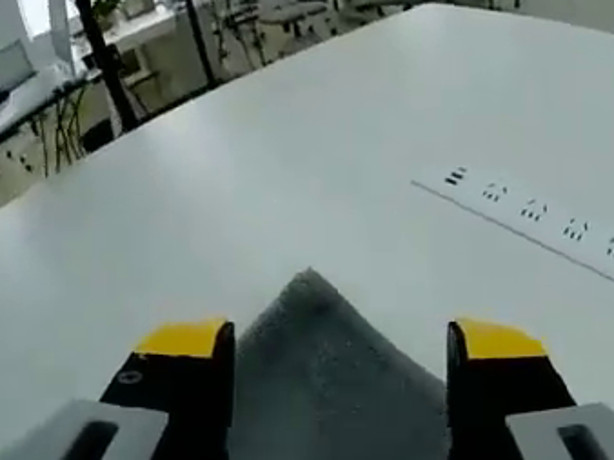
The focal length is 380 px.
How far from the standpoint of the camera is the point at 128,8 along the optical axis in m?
2.34

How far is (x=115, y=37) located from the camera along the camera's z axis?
178.0cm

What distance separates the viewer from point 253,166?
438mm

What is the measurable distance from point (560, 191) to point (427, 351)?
0.20 meters

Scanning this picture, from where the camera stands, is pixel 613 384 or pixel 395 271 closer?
pixel 613 384

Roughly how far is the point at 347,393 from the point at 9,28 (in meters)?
4.70

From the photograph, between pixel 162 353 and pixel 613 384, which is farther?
pixel 613 384

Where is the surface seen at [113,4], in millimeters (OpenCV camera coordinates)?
(-1527, -1624, 2299)

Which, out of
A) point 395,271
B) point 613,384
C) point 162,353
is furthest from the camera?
point 395,271

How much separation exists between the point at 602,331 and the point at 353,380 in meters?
0.17

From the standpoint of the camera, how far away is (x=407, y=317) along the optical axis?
0.26 metres

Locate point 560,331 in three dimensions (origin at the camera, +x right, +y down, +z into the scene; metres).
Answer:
(0.163, 0.076, 0.210)

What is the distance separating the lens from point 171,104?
278.7 cm

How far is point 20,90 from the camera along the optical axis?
0.68 metres

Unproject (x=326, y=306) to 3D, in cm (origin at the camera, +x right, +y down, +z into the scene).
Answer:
(1.1, 4.5, 22.4)

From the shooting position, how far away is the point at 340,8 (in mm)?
3163

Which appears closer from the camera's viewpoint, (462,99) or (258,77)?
(462,99)

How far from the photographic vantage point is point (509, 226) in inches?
11.27

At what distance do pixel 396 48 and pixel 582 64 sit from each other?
1.104 ft

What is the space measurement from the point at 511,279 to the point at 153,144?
50.9cm

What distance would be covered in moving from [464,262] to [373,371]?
12.2 cm

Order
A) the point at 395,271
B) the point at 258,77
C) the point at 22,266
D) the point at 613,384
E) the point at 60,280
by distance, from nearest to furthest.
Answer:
the point at 613,384 < the point at 395,271 < the point at 60,280 < the point at 22,266 < the point at 258,77

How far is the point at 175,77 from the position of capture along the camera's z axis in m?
2.65
